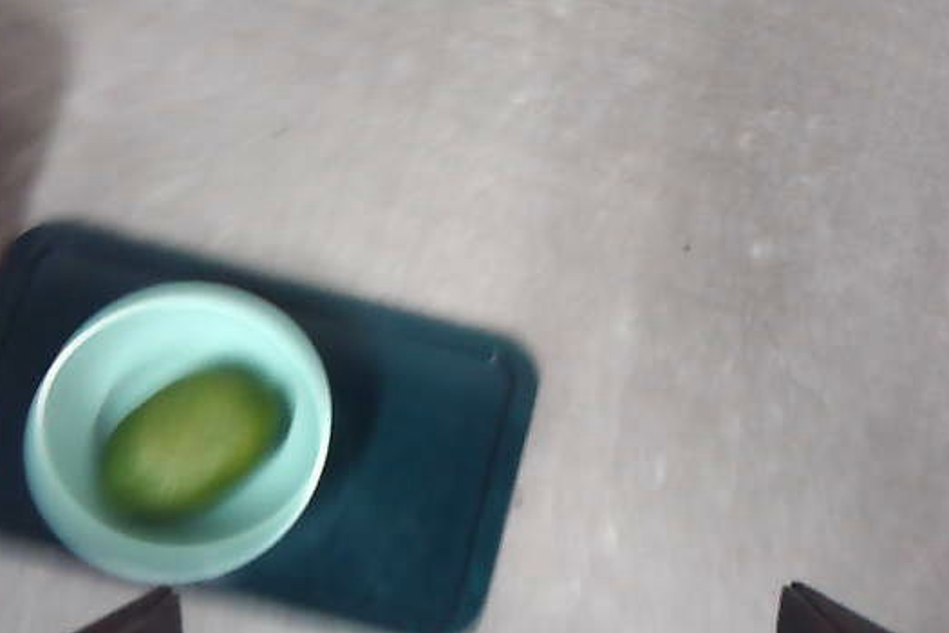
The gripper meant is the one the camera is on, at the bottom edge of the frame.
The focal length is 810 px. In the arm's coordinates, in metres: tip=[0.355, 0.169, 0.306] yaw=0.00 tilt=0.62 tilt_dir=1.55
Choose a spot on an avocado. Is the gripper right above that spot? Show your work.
Avocado: at (196, 442)
Going straight down, the gripper lands at: (462, 621)
Offset right in the picture ≈ -0.115 m
Offset up in the picture ≈ 0.072 m
Picture right, in the arm's axes = (cos(yaw), sin(yaw)) = (cos(0.00), sin(0.00)) = (1.000, 0.000)
Picture up, in the arm's axes = (-sin(yaw), cos(yaw)) = (0.000, 1.000)
Move = offset right · picture right + offset up · picture up = -0.115 · (1.000, 0.000) + 0.072 · (0.000, 1.000) = (-0.115, 0.072) m
Target = tip + move = (0.355, 0.169) + (-0.115, 0.072) = (0.240, 0.241) m
Length of the move = √((-0.115)² + 0.072²) = 0.136 m
Lined up (within 0.02 m)? 0.136 ≥ 0.02, so no
